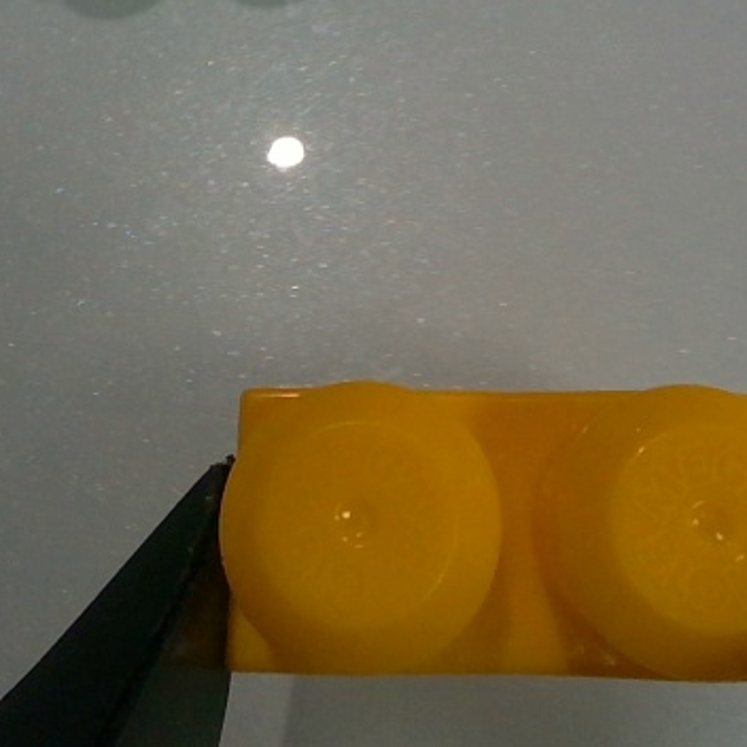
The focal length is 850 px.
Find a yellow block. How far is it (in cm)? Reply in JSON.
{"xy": [605, 533], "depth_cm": 7.5}
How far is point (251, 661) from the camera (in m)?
0.081
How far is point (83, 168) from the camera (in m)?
0.160
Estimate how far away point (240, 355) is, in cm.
14.8
